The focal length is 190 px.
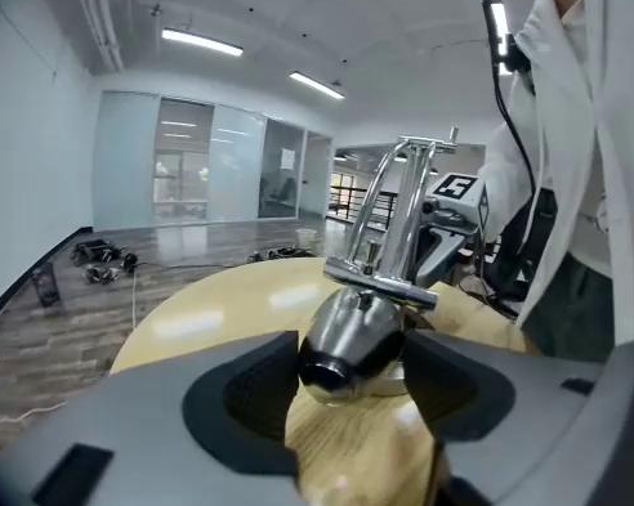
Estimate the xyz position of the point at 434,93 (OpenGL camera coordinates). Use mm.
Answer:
(2188, 3112, -2588)

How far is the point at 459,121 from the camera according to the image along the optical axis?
8.150ft

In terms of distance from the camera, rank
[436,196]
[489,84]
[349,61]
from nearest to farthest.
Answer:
[436,196] → [489,84] → [349,61]

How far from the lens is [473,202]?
0.180 metres

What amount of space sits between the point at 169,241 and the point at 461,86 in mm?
5532

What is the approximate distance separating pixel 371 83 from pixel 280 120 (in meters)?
2.342

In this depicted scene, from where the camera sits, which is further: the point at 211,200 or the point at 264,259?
the point at 211,200

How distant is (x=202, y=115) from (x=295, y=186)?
102.79 inches

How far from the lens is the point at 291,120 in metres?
4.062

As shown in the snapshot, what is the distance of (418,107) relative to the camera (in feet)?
9.766

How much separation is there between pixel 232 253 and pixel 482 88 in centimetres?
484.4

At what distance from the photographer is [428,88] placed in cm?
262.2

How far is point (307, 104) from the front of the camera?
161.17 inches

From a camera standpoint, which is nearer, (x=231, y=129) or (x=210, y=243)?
(x=210, y=243)

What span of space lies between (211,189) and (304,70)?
334.3 cm

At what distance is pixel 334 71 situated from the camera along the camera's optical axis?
317.5 cm

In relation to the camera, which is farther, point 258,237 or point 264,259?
point 258,237

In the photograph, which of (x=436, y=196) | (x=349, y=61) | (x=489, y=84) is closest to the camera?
(x=436, y=196)

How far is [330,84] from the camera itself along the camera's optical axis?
3.664 m

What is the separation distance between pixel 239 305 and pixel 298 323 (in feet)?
0.329

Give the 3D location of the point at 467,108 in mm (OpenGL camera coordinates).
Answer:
(2621, 2601, -2280)

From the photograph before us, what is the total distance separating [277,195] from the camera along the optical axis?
4575 mm

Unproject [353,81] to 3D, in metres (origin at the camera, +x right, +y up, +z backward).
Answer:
(0.737, 4.101, -3.575)
